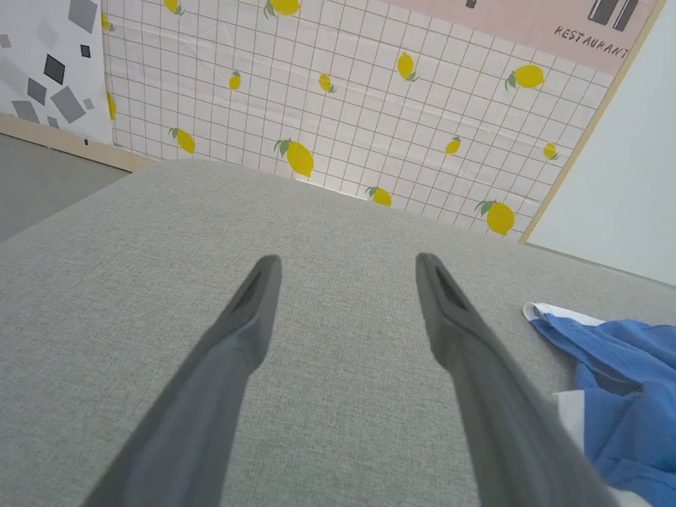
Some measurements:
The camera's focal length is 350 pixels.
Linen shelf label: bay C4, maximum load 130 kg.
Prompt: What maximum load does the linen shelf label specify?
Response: The label specifies a maximum load of 130 kg.

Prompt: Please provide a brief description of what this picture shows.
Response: Two dark gripper fingers extend over a grey surface with blue and white fabric on the right and a lemon-patterned grid wall behind.

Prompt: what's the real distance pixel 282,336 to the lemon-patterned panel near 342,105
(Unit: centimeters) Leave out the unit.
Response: 75.1

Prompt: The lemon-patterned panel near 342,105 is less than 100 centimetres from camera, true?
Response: yes

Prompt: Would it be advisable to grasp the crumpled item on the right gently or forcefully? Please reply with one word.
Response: Gently

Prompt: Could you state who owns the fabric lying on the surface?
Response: The photograph does not indicate who owns the fabric.

